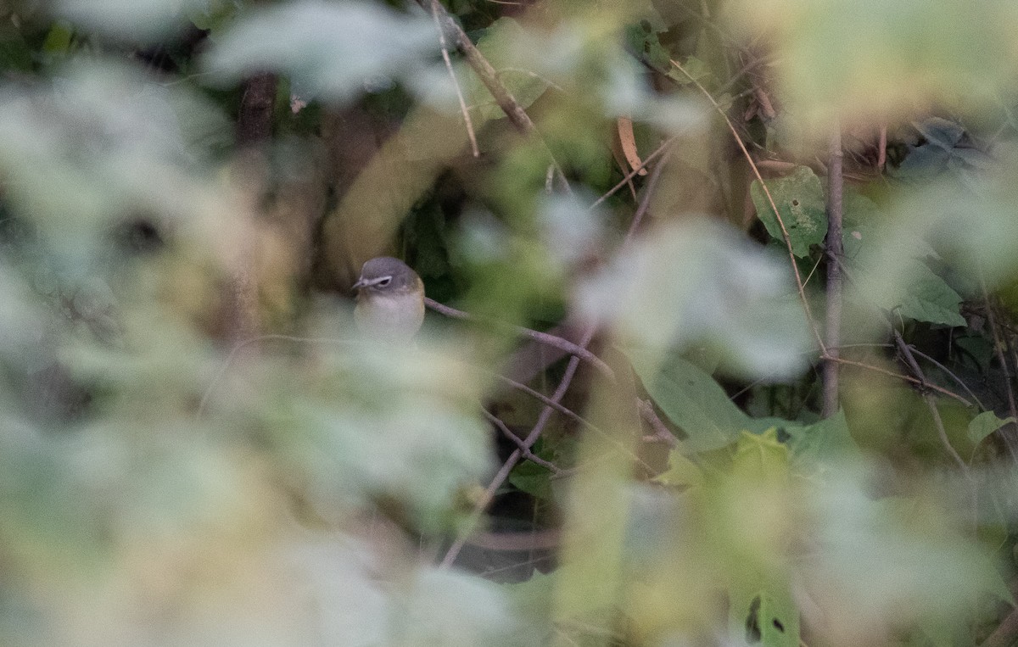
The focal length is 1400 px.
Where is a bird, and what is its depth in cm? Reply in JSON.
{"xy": [388, 301], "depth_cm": 104.5}
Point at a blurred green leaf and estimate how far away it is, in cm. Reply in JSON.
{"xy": [703, 299], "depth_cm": 59.5}
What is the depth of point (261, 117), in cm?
90.9
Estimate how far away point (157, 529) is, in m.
0.463
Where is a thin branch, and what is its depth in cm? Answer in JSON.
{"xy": [769, 202], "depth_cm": 86.9}
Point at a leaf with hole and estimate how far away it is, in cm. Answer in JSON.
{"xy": [793, 209], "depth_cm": 87.8}
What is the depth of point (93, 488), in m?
0.465
